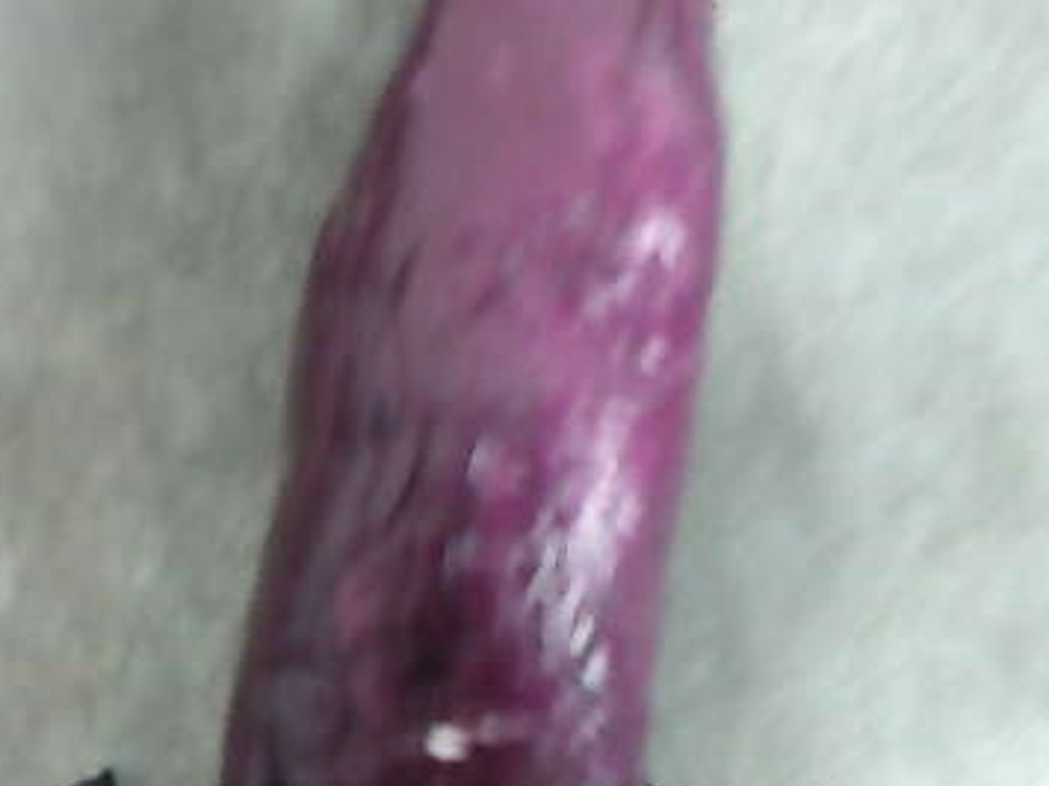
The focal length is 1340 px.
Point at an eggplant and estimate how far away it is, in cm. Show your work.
Position in the image: (483, 577)
Edges: (273, 525), (664, 563)
Apparent size = √((664 - 273)² + (563 - 525)²) = 393 px
Real size ≈ 3.1 cm
Distance = focal length × real size / apparent size = 1340 × 3.1 / 393 = 10.6 cm
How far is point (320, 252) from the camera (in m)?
0.11
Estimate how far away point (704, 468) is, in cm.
14.3
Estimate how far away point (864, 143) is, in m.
0.14
